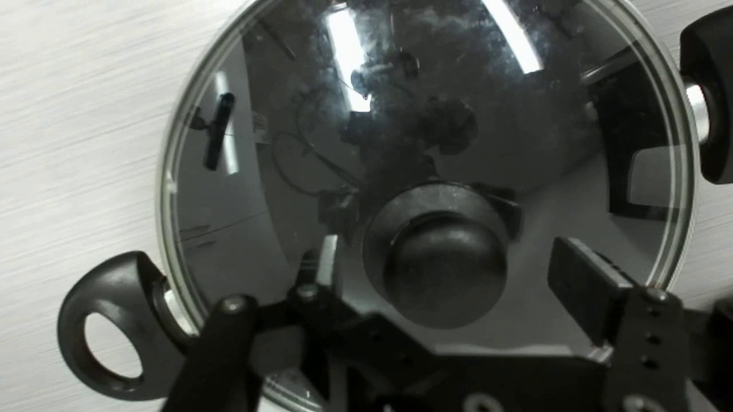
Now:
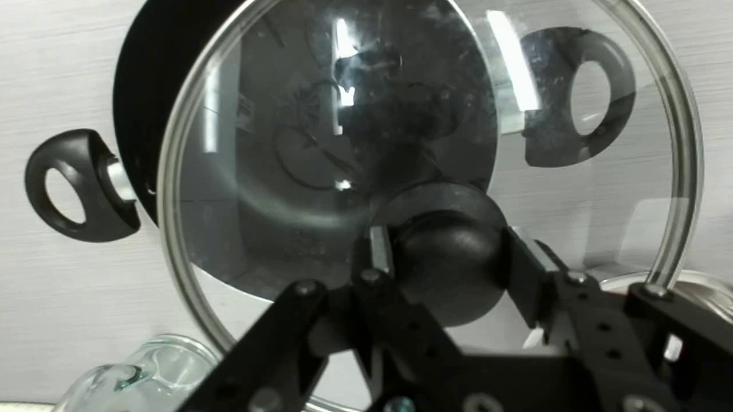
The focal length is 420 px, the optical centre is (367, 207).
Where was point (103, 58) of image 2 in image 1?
[128, 162]
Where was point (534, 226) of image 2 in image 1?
[666, 256]
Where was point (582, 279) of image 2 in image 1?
on the gripper
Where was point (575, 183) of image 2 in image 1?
[708, 196]
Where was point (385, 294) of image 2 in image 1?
on the gripper
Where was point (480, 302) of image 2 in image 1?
moved
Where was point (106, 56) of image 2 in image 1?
[132, 158]
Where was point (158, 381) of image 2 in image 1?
out of view
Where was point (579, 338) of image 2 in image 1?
on the gripper
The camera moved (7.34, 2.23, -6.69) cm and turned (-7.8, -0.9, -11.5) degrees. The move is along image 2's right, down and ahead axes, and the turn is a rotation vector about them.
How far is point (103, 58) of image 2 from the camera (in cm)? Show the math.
Match in image 1: (128, 162)
Lens distortion: small
Corrected for the turn = (128, 162) rotated by (7.8, 0.9, 11.5) degrees = (149, 56)
Parallax in x = 149 - 103 = 46 px
Pixels from centre = 149 - 367 = -218 px
Depth = (focal length * move right - pixels from centre * move ahead) / parallax = (420 * 7.34 - (-218) * (-6.69)) / 46 = (3082.8 - 1458.42) / 46 = 1624.38 / 46 = 35.3 cm
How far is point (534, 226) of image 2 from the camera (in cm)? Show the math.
Match in image 1: (666, 256)
Lens distortion: small
Corrected for the turn = (666, 256) rotated by (7.8, 0.9, 11.5) degrees = (661, 258)
Parallax in x = 661 - 534 = 127 px
Pixels from centre = 661 - 367 = 294 px
Depth = (focal length * move right - pixels from centre * move ahead) / parallax = (420 * 7.34 - 294 * (-6.69)) / 127 = (3082.8 - (-1966.86)) / 127 = 5049.66 / 127 = 39.8 cm
